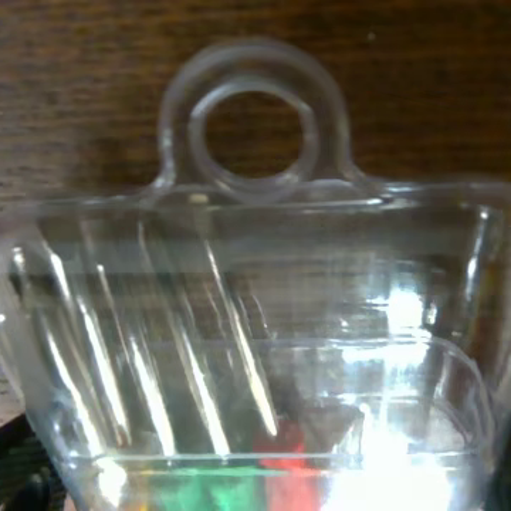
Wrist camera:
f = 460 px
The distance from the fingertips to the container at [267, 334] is 2.8 cm.
